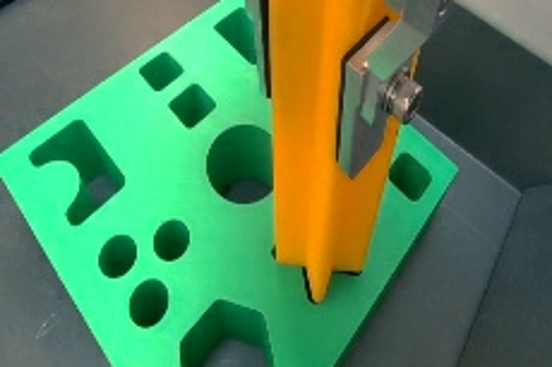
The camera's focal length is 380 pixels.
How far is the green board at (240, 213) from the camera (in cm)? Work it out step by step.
True span ≈ 22.3 cm
Opposite edges: (135, 63), (340, 355)
Span in pixels = √((340 - 135)² + (355 - 63)²) = 357 px
Depth = focal length × true span / span in pixels = 380 × 22.3 / 357 = 23.7 cm
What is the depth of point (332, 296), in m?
0.221
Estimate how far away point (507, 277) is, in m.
0.276
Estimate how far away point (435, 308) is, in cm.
27.7
